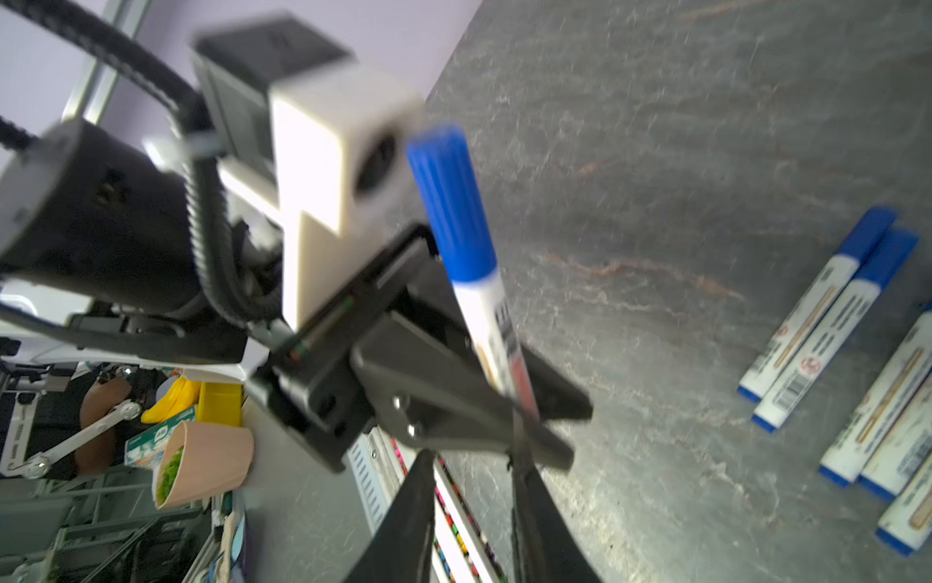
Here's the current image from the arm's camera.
Operator: If a second camera were placed far out along the first camera's view direction, facing back at it, which object would it see as closer, the blue cap at pixel x=438, y=152 or the small cap at pixel x=826, y=472?
(A) the small cap (B) the blue cap
Robot: (A)
Operator: If the blue cap at pixel x=438, y=152 were shoved sideways into the small cap at pixel x=826, y=472, which side of the blue cap at pixel x=438, y=152 would take the hit, left or right, as the camera sees it?
(A) left (B) right
Robot: (B)
Operator: If they were matching objects, which would take up more pixels in this wrist-camera shot, the small cap at pixel x=826, y=472 or the blue cap at pixel x=438, y=152?
(A) the blue cap (B) the small cap
Robot: (A)
Operator: With the camera turning rightward, would whatever is at the centre of the current view leave the shot later or earlier than the small cap at pixel x=826, y=472?
(A) earlier (B) later
Robot: (A)
